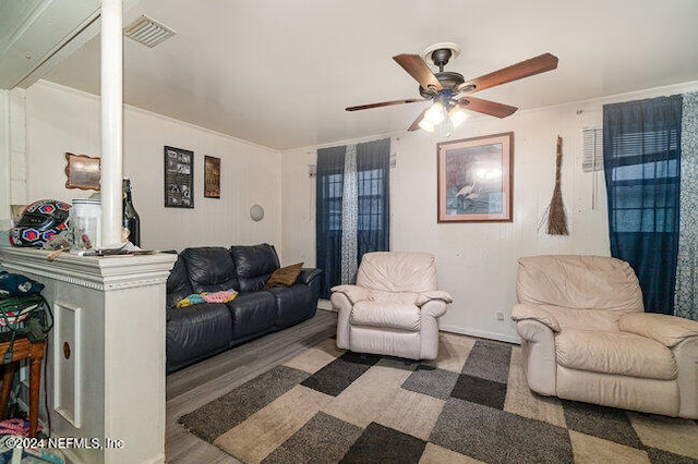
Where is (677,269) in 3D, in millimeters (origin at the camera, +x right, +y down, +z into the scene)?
(2775, 317, 2506)

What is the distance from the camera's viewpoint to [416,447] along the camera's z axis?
64.6 inches

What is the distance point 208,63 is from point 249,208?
2328 mm

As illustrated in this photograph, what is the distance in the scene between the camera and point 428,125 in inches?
81.4

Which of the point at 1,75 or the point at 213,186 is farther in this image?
the point at 213,186

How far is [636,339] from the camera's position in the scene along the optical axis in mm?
1950

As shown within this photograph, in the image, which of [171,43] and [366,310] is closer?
[171,43]

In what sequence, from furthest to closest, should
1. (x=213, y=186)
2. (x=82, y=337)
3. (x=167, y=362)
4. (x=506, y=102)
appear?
(x=213, y=186) → (x=506, y=102) → (x=167, y=362) → (x=82, y=337)

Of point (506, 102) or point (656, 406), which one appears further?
point (506, 102)

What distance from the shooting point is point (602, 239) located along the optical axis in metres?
2.85

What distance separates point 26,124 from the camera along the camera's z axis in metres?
2.45

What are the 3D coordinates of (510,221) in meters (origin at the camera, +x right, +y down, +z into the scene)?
(1.75, -0.11, 3.21)

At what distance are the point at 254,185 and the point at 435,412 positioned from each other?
3.71 meters

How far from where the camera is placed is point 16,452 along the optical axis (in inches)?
49.5

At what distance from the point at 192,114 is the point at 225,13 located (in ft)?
6.19

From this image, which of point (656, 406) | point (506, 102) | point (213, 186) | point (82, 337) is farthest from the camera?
point (213, 186)

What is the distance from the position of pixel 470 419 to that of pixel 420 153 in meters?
2.87

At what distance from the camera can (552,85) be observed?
2596 mm

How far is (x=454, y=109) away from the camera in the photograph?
6.66ft

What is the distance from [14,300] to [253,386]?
1474mm

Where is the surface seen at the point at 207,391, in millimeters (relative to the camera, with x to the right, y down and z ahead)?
(-1039, 1175, 2184)

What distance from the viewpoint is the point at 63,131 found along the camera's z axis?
105 inches
